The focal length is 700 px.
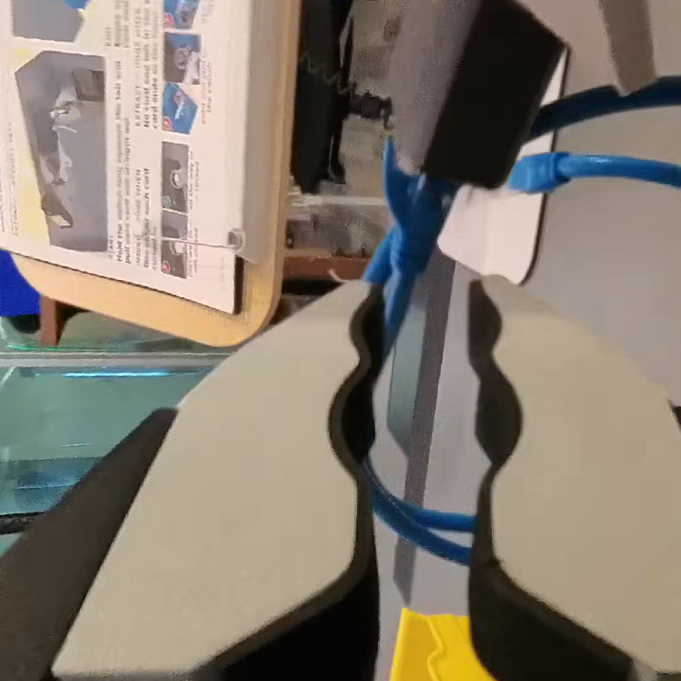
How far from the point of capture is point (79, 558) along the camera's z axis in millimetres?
77

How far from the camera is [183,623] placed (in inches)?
2.73

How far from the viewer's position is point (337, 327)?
0.110m

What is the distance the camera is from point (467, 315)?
20.52 inches

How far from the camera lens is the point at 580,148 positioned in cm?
37.2

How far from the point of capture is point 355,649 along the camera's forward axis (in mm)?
74

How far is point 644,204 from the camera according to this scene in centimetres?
32.0

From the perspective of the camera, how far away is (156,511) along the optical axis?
0.082m

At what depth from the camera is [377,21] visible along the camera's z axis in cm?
312.5
